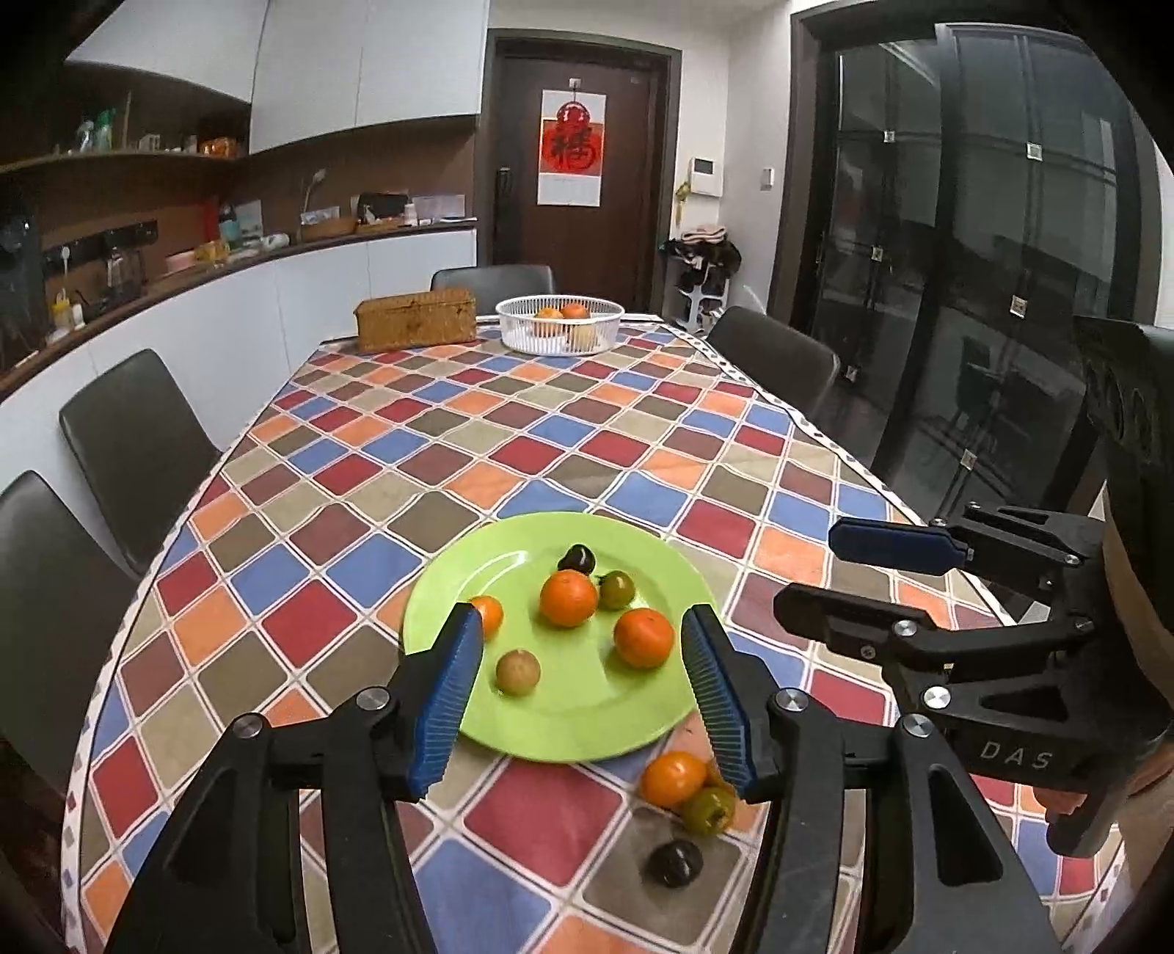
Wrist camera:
farther target (the green plate near (x=588, y=712), the wicker box near (x=417, y=320)): The wicker box.
farther target (the green tomato near (x=615, y=589), the dark fruit near (x=676, y=863)): The green tomato.
farther target (the white basket near (x=560, y=323), the brownish fruit near (x=518, y=672)): The white basket.
farther target (the dark plum near (x=577, y=560), the green fruit near (x=709, y=809)): The dark plum.
range the dark fruit near (x=676, y=863) to the green plate near (x=588, y=712): 4.3in.
